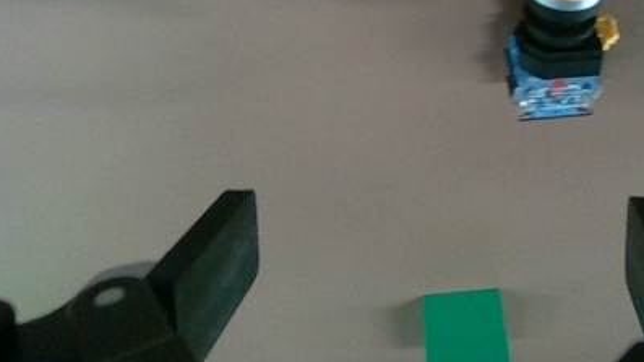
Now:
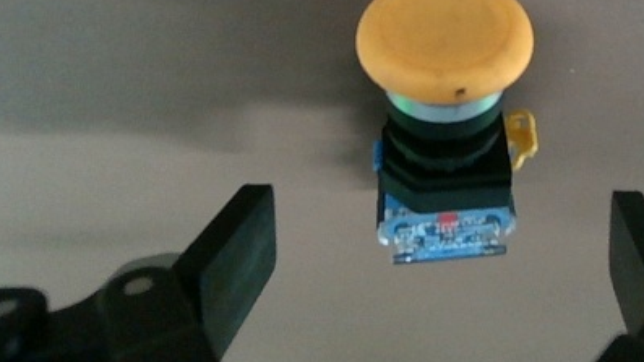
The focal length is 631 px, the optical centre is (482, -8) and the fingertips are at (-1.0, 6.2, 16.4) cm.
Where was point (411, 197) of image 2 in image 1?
[539, 66]
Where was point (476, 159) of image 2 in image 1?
[582, 40]
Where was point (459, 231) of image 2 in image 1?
[565, 94]
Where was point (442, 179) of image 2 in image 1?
[560, 52]
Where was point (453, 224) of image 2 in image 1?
[562, 89]
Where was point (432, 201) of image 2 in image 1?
[553, 69]
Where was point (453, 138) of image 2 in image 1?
[569, 24]
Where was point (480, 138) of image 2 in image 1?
[586, 25]
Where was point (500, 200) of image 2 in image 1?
[595, 70]
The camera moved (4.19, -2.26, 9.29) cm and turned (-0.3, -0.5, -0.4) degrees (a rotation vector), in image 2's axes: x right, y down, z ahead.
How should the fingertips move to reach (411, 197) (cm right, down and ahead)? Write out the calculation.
In image 1: (539, 66)
Lens distortion: small
Corrected for the turn = (539, 66) rotated by (0.3, 0.5, 0.4) degrees = (544, 63)
Parallax in y = 63 - 197 = -134 px
Pixels from centre = 63 - (-8) = 71 px
Depth = (focal length * move down - pixels from centre * move ahead) / parallax = (631 * (-2.26) - 71 * 9.29) / (-134) = (-1426.06 - 659.59) / (-134) = -2085.65 / (-134) = 15.6 cm
Right of the camera = (x - centre x) * depth / focal length = (411 - 482) * 15.6 / 631 = -1.8 cm
Down from the camera = (y - centre y) * depth / focal length = (197 - (-8)) * 15.6 / 631 = 5.1 cm
Offset = (right, down, depth) - fingertips = (-1.8, 5.1, 15.6) - (-1.0, 6.2, 16.4) = (-0.8, -1.1, -0.8) cm
Between the fingers? maybe
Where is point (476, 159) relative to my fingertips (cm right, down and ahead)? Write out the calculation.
In image 1: (582, 40)
Lens distortion: small
Corrected for the turn = (582, 40) rotated by (0.3, 0.5, 0.4) degrees = (587, 37)
Parallax in y = 37 - 159 = -122 px
Pixels from centre = 37 - (-8) = 45 px
Depth = (focal length * move down - pixels from centre * move ahead) / parallax = (631 * (-2.26) - 45 * 9.29) / (-122) = (-1426.06 - 418.05) / (-122) = -1844.11 / (-122) = 15.1 cm
Right of the camera = (x - centre x) * depth / focal length = (476 - 482) * 15.1 / 631 = -0.1 cm
Down from the camera = (y - centre y) * depth / focal length = (159 - (-8)) * 15.1 / 631 = 4.0 cm
Offset = (right, down, depth) - fingertips = (-0.1, 4.0, 15.1) - (-1.0, 6.2, 16.4) = (0.9, -2.2, -1.3) cm
Between the fingers? no
